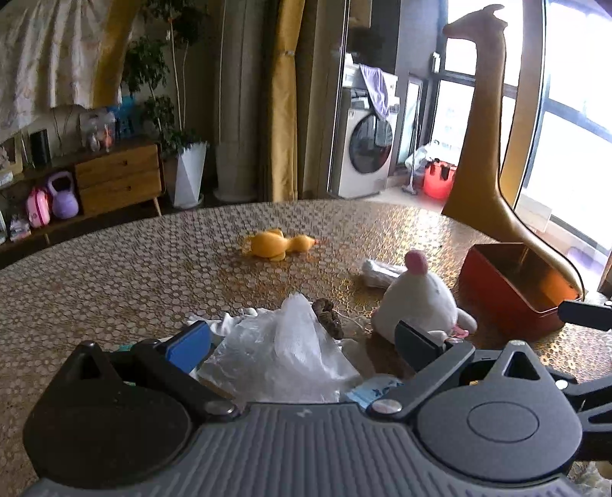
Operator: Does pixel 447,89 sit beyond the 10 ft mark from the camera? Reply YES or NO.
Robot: NO
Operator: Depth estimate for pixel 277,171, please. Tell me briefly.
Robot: The camera sees pixel 277,171 at a depth of 5.3 ft.
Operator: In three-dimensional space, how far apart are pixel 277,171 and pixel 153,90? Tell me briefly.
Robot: The vector from pixel 277,171 to pixel 153,90 has a length of 3.1 ft.
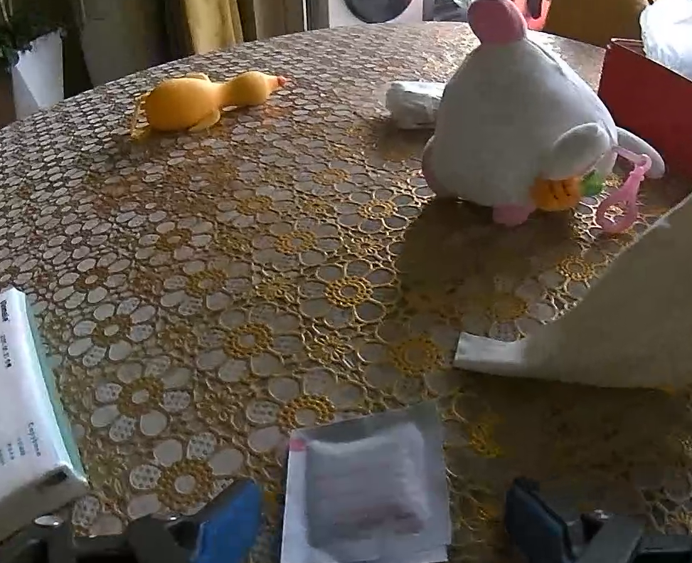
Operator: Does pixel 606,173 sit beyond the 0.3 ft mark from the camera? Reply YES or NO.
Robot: YES
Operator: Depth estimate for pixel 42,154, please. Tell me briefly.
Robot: The camera sees pixel 42,154 at a depth of 1.3 ft.
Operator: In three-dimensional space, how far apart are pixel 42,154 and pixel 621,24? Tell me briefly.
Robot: The vector from pixel 42,154 to pixel 621,24 has a length of 2.8 ft.
